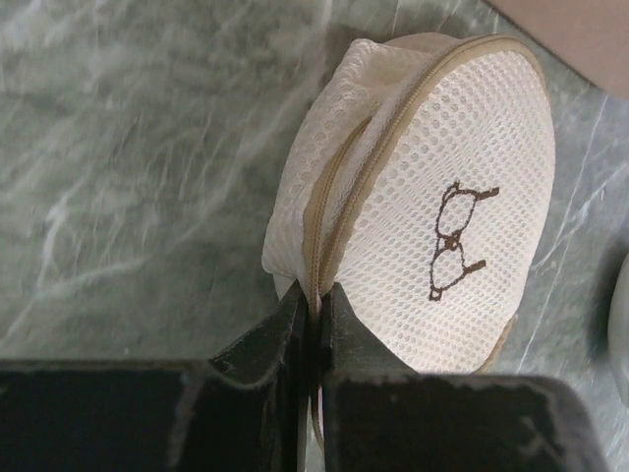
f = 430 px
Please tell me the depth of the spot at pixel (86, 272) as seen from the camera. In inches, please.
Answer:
5.1 inches
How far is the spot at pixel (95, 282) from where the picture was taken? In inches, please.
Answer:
5.2 inches
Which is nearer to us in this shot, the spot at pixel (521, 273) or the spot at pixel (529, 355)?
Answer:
the spot at pixel (521, 273)
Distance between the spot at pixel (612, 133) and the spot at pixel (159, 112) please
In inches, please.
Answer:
13.7 inches
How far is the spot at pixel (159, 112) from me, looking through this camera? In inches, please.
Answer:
5.2 inches
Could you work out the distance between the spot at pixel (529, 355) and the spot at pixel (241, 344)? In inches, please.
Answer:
11.1 inches
